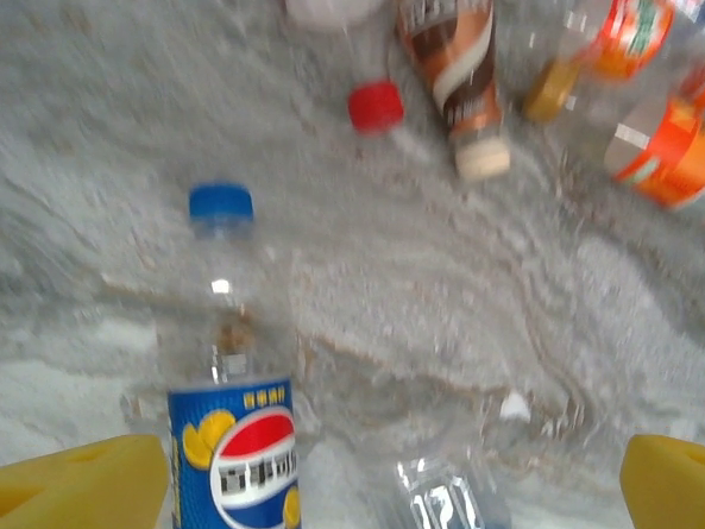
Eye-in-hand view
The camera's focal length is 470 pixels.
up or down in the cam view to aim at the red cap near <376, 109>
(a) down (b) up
(b)
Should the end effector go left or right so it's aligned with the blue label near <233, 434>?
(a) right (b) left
(b)
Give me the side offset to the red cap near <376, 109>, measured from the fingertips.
0.9 cm left
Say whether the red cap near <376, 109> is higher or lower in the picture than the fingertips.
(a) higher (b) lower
(a)
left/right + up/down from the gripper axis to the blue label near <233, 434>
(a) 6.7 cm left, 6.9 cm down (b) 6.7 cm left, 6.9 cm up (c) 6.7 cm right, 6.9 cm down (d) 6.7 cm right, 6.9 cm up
(a)
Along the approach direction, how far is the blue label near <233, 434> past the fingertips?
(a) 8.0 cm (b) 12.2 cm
(a)
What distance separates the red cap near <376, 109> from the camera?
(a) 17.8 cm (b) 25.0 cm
(b)
